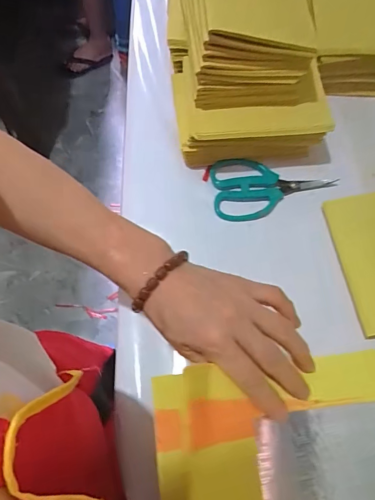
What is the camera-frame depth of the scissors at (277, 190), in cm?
46.5
